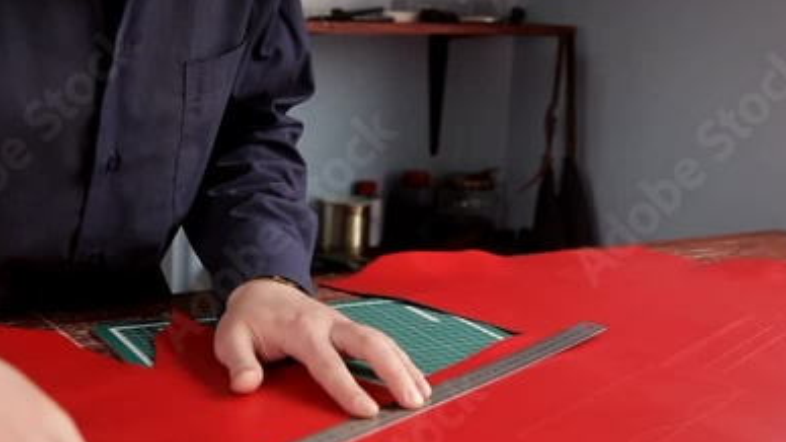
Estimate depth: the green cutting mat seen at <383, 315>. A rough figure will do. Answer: Maybe 121 centimetres.
